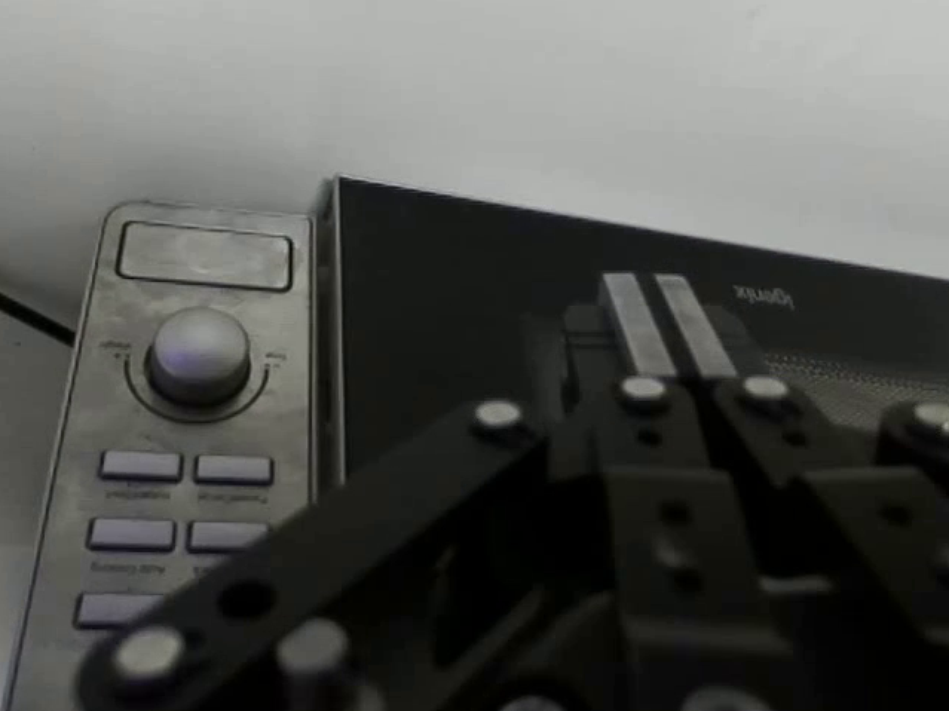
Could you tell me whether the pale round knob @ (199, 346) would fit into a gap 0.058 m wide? yep
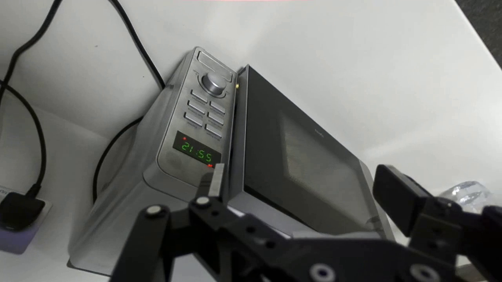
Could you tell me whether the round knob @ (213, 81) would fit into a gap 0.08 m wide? yep
